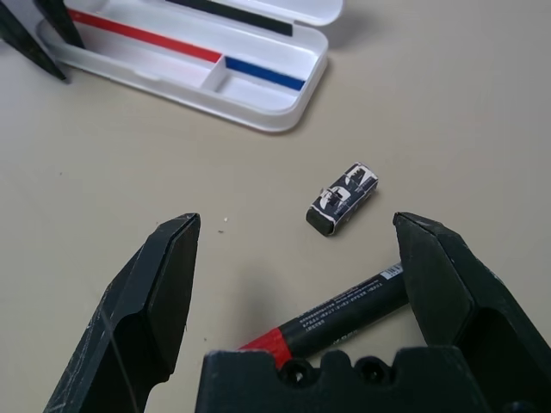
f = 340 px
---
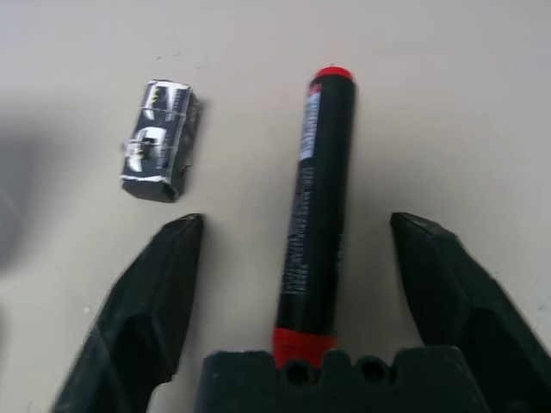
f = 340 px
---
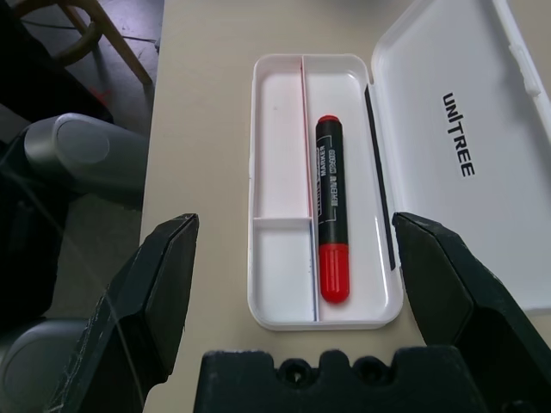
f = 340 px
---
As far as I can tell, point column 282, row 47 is 27.6cm from the camera.
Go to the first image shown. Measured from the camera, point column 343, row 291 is 16.7cm away.
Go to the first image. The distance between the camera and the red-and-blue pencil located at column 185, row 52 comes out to 24.0cm.
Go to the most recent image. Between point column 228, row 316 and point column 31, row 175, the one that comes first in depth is point column 228, row 316.
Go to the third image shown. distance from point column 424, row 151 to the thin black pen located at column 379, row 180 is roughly 3.3cm
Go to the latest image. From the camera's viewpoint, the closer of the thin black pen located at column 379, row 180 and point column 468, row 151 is point column 468, row 151.
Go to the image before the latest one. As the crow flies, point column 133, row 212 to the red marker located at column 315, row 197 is 6.5cm.
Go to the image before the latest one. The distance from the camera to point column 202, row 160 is 12.7cm.
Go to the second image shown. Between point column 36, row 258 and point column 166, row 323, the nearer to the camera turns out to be point column 166, row 323.
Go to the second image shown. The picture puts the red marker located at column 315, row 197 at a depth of 11.1cm.
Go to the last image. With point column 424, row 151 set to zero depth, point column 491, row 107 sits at -3.3cm.
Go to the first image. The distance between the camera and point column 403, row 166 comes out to 20.0cm.
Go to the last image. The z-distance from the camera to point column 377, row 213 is 21.3cm.
